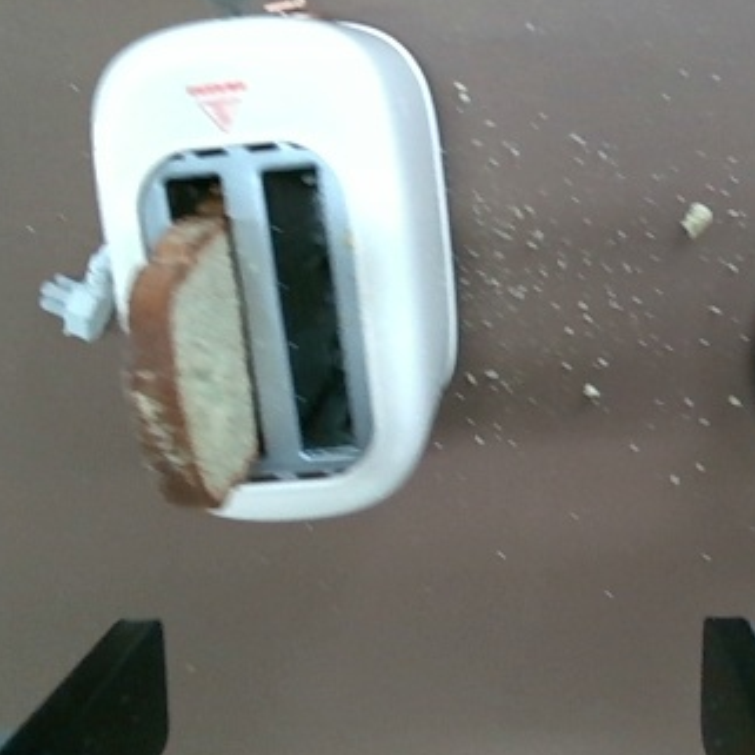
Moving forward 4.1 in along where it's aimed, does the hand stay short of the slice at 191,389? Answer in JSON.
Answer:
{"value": true}
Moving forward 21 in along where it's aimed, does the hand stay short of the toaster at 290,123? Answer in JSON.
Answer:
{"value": false}
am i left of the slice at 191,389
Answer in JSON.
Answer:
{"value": false}
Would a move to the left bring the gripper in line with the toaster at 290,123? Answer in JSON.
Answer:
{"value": true}
